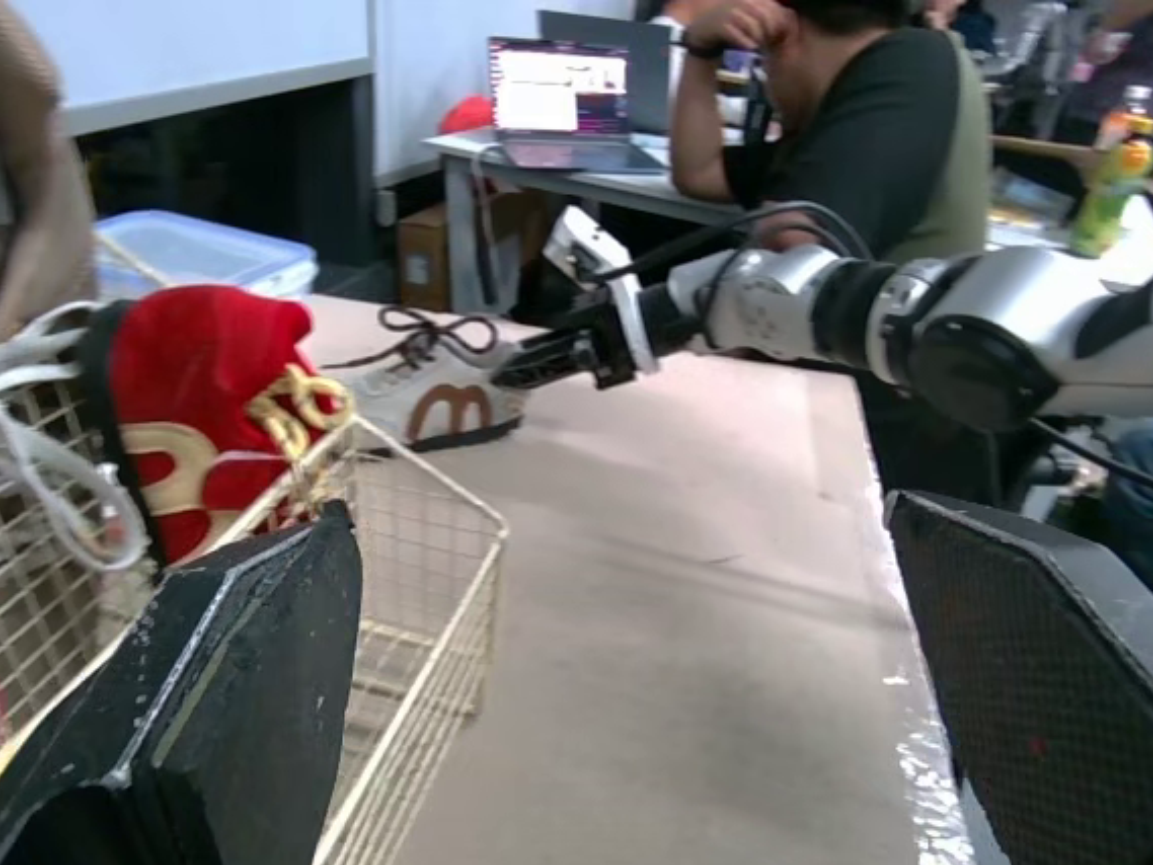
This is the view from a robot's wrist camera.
1. Jaw opening for the large shoe near (203, 396)?
7.2 cm
2. What distance separates the large shoe near (203, 396) from the camera?
24.8 cm
